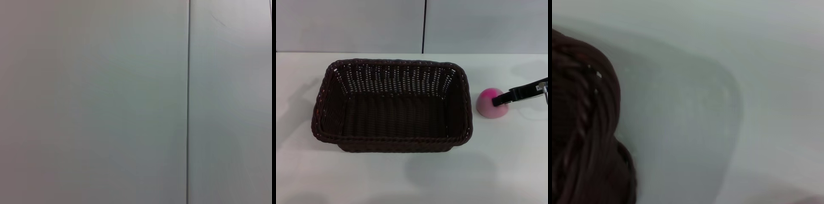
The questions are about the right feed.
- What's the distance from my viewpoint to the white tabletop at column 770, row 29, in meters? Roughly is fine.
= 0.29
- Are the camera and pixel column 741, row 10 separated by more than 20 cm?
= Yes.
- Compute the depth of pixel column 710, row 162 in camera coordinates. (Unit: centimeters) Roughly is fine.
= 27
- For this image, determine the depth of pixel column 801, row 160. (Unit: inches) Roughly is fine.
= 10
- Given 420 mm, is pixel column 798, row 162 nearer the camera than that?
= Yes.
